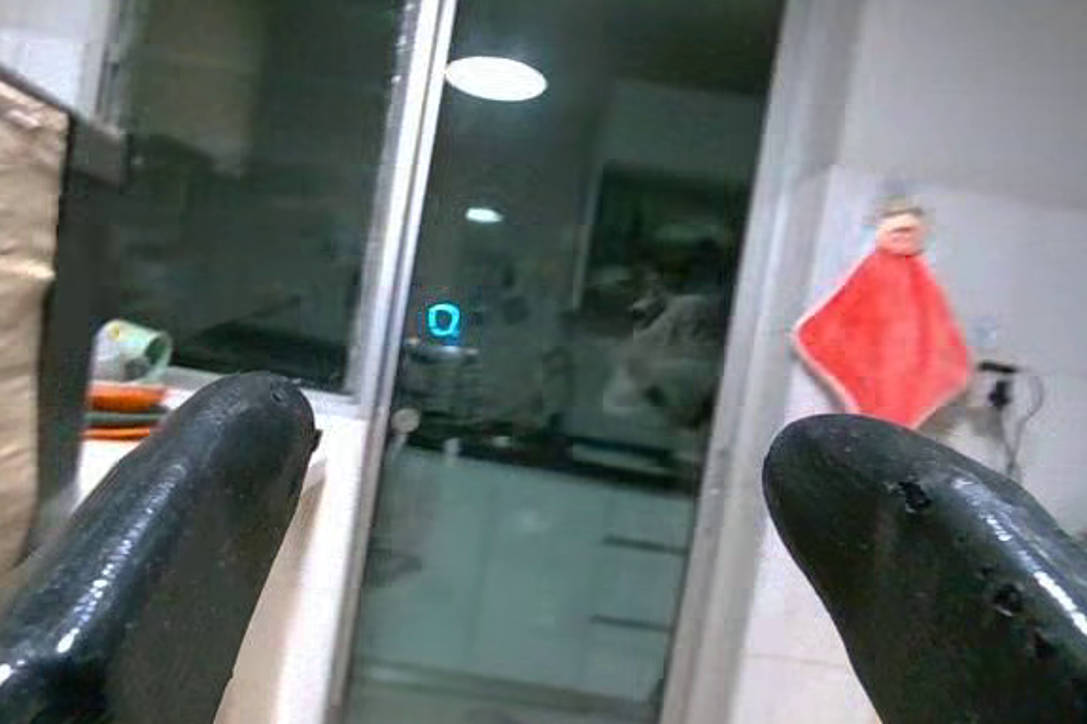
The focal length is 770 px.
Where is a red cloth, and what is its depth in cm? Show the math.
Position in the image: (883, 377)
Edges: (839, 285), (947, 400)
Size in pixels = √((947 − 839)² + (400 − 285)²) = 158 px
Physical size ≈ 20.0 cm
Distance = focal length × physical size / size in pixels = 770 × 20.0 / 158 = 97.5 cm
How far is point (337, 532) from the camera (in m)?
1.141
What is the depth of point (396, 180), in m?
1.124
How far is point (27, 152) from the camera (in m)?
0.454
